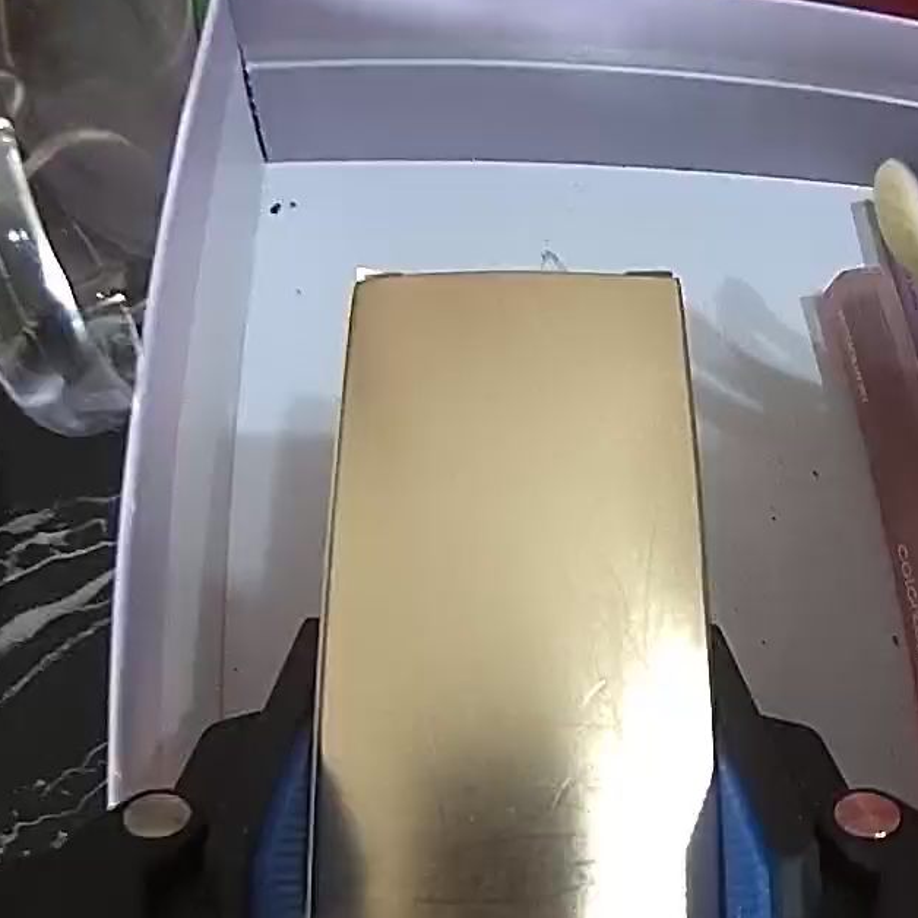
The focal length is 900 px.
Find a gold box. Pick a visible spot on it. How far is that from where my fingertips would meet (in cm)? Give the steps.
Where the fingertips would meet: at (500, 643), depth: about 13.1 cm
Gold box: at (518, 757), depth: about 9.3 cm
Ahead = object depth - fingertip depth = 9.3 - 13.1 = -3.8 cm
Right of the fingertips: about 0.2 cm
Down from the fingertips: about 0.3 cm
Straight-line distance = sqrt(ahead^2 + right^2 + down^2) = sqrt((-3.8)^2 + 0.2^2 + 0.3^2) = 3.8 cm
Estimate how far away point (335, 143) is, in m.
0.186
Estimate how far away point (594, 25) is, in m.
0.157
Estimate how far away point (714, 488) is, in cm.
17.3
